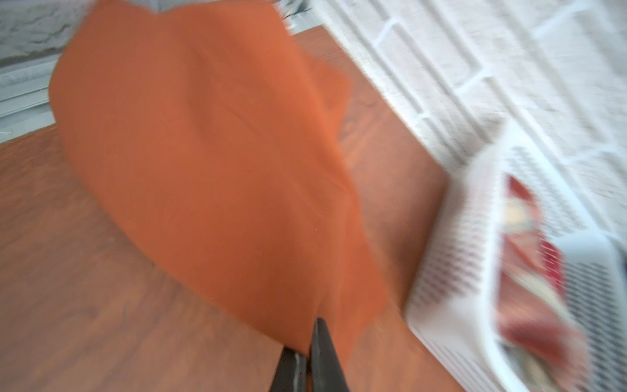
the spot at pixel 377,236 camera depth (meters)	0.27
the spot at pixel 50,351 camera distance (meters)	0.13
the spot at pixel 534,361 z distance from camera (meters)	0.18
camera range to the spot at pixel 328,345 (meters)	0.07
